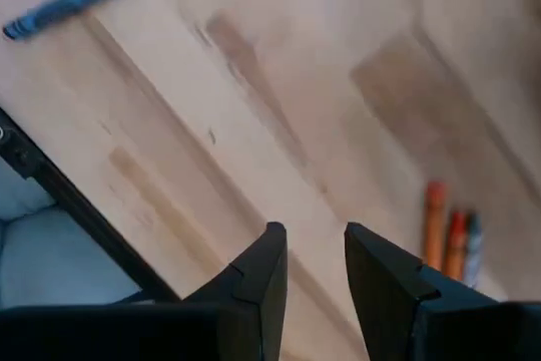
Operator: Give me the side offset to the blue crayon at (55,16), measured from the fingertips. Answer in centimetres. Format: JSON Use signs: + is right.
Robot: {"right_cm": -13.7}
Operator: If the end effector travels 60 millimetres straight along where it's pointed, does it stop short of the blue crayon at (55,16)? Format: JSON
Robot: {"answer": true}
